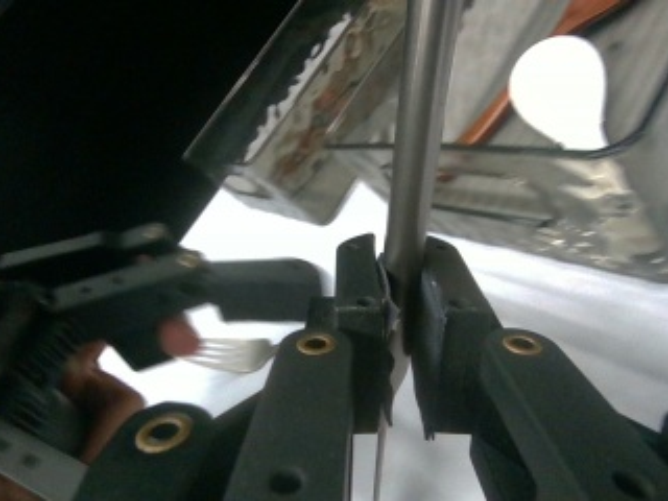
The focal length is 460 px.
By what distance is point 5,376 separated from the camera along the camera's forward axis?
0.133m

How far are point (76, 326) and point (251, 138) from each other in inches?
12.74

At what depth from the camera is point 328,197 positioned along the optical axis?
330 mm

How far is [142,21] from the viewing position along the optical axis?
918 mm

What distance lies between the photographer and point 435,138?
83 millimetres

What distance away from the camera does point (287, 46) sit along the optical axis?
44.7cm

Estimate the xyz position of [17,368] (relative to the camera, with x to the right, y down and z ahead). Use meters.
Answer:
(-0.095, 0.036, 0.139)

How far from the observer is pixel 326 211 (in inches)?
13.06

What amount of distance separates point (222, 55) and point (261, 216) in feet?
2.281

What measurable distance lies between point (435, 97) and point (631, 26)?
230 millimetres

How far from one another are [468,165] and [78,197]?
946 mm

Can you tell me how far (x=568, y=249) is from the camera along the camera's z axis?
0.176 metres

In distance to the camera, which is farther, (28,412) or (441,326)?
(28,412)

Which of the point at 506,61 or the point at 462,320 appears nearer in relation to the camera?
the point at 462,320

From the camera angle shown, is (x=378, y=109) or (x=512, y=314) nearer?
(x=512, y=314)

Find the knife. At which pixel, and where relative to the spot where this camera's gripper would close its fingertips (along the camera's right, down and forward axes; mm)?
(418, 126), offset (3, -29, -30)

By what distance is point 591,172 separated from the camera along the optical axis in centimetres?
12.6

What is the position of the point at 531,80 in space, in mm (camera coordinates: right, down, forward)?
(104, -90, 235)
